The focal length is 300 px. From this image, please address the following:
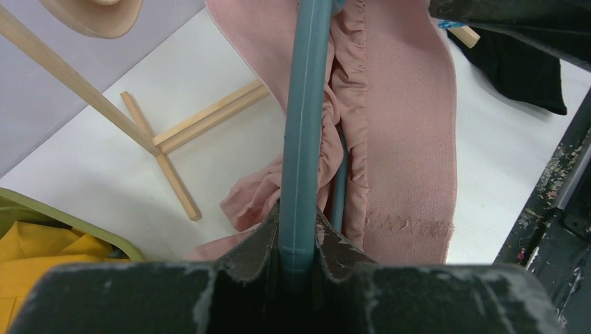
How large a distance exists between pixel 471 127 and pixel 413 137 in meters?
0.447

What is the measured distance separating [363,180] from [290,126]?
80 mm

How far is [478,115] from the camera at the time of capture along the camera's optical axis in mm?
529

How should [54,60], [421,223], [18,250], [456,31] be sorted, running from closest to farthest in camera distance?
1. [421,223]
2. [54,60]
3. [18,250]
4. [456,31]

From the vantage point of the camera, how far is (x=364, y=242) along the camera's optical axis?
0.511 feet

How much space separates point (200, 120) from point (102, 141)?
18.6cm

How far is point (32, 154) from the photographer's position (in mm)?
508

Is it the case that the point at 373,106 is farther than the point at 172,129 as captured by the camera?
No

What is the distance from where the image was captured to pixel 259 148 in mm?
510

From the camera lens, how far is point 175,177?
1.559ft

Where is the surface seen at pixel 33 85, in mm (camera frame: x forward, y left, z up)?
(457, 410, 127)

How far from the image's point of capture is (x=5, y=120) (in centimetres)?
45.6

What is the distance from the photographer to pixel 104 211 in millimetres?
475

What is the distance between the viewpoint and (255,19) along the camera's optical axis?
0.384ft

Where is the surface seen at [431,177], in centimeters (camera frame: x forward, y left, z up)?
(14.4, -6.3, -0.5)

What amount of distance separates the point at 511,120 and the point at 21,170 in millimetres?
844

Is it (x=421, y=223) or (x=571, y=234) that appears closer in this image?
(x=421, y=223)
